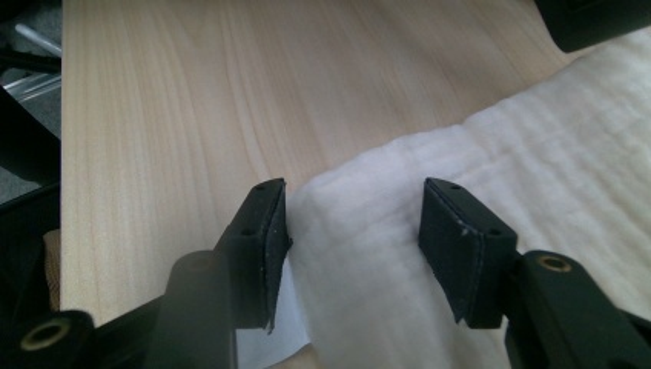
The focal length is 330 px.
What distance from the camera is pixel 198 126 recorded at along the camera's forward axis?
0.145 meters

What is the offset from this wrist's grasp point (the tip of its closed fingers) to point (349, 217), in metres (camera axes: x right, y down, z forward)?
(0.000, 0.003, 0.007)

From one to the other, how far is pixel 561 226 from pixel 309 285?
8.5 centimetres

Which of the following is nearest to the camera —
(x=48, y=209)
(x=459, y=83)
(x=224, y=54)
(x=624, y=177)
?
(x=624, y=177)

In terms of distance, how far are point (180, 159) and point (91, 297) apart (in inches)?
2.41

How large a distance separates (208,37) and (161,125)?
0.168ft

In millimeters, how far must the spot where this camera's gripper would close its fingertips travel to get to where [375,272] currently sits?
22

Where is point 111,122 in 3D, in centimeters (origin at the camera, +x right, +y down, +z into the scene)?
(-9.9, -2.9, 15.4)

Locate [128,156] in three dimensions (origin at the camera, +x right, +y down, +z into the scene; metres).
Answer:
(-0.086, -0.013, 0.145)

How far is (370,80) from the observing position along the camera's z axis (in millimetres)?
140

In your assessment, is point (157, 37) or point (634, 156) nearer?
point (634, 156)

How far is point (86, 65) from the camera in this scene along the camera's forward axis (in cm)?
17.1

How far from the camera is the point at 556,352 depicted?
0.048 m

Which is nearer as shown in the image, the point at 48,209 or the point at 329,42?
the point at 329,42

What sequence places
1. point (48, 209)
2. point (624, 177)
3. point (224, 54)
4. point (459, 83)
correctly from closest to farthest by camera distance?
1. point (624, 177)
2. point (459, 83)
3. point (224, 54)
4. point (48, 209)

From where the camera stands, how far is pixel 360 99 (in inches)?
5.40

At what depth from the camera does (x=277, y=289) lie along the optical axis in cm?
8.2

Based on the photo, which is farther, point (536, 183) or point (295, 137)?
point (295, 137)

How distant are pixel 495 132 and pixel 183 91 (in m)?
0.134

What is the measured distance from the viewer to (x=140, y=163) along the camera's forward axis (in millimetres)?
143

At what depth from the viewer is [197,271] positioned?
6.4 centimetres

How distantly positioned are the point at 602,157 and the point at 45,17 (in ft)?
6.110

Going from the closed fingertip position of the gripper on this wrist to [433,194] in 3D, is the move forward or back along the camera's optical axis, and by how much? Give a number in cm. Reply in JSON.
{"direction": "back", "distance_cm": 2.5}

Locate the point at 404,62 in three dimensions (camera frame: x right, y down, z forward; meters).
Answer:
(0.034, -0.052, 0.141)

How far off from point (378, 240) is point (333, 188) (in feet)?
0.083

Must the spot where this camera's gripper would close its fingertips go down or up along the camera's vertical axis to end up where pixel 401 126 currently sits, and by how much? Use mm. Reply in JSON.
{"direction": "up", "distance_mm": 31}

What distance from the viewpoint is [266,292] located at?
0.072 meters
